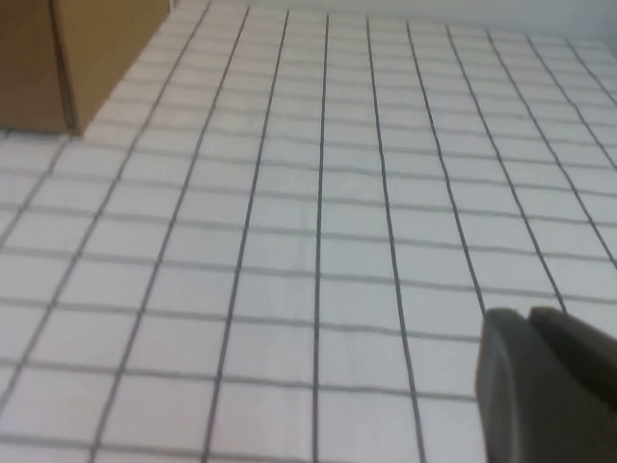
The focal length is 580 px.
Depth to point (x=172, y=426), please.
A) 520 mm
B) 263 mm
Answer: B
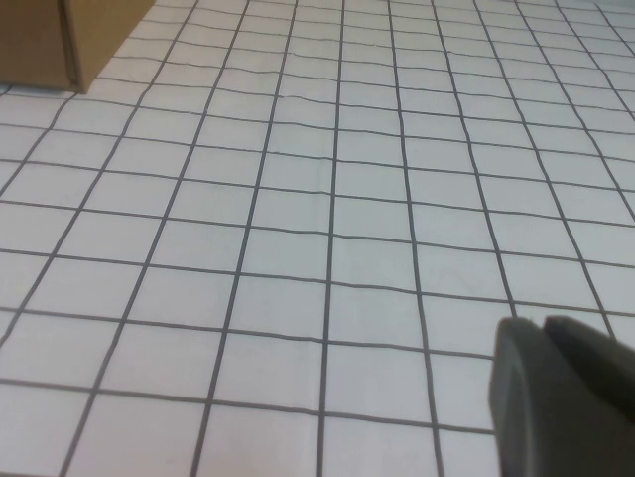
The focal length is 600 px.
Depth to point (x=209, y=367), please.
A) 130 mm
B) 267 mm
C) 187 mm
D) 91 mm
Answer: B
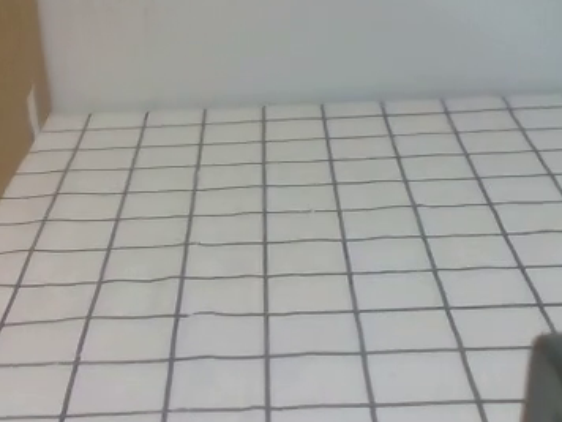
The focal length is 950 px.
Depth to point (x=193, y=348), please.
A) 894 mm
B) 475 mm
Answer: B
